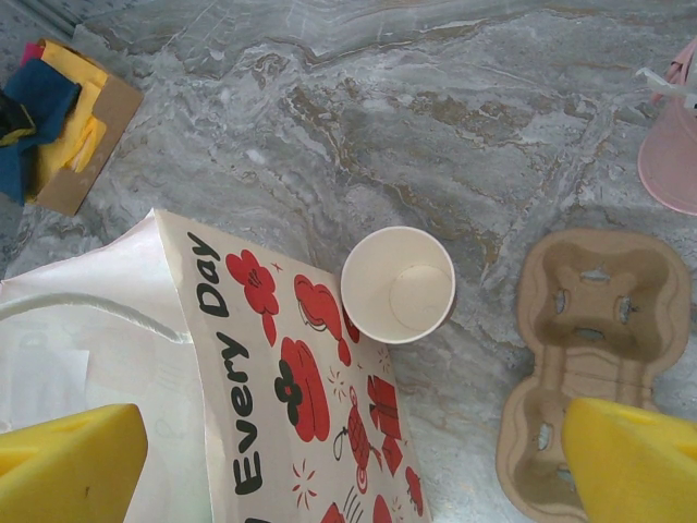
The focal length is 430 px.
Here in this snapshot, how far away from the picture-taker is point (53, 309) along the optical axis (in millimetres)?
237

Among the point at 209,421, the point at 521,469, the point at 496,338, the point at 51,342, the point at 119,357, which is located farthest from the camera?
the point at 496,338

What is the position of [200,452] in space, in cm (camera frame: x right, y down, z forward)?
(-10.7, 13.7, 30.3)

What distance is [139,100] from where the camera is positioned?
0.612m

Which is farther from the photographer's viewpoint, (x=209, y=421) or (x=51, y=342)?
(x=51, y=342)

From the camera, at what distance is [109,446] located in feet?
0.268

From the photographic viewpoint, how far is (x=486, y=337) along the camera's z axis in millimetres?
370

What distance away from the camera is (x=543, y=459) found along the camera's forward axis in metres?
0.331

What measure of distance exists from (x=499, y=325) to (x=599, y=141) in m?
0.182

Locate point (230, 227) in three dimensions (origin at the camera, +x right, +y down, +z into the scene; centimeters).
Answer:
(-14.2, -4.1, 50.3)

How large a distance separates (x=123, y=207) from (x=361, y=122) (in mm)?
354

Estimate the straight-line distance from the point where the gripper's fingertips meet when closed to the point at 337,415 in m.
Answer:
0.165

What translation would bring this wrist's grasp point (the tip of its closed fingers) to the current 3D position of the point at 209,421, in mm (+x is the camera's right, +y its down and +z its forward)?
(-51, 22, 58)

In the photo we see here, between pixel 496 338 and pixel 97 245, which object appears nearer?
pixel 496 338

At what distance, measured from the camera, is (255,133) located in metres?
0.519

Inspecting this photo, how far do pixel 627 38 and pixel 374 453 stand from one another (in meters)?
0.412

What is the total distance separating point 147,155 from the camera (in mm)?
586

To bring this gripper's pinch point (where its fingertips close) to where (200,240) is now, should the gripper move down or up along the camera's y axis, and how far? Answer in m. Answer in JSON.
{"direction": "up", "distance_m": 0.046}

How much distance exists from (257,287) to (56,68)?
2.070ft

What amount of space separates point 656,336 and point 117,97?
67.0cm

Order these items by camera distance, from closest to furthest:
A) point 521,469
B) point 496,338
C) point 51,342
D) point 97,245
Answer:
1. point 51,342
2. point 521,469
3. point 496,338
4. point 97,245

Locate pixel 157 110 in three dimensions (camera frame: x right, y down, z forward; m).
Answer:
(-0.272, -0.214, 0.597)

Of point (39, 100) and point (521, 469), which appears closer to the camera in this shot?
point (521, 469)

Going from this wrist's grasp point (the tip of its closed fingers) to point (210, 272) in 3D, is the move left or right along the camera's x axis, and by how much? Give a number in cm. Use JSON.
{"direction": "left", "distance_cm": 6.4}

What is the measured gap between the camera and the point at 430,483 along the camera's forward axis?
362 mm

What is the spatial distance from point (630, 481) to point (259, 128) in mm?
513

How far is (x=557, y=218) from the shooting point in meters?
0.367
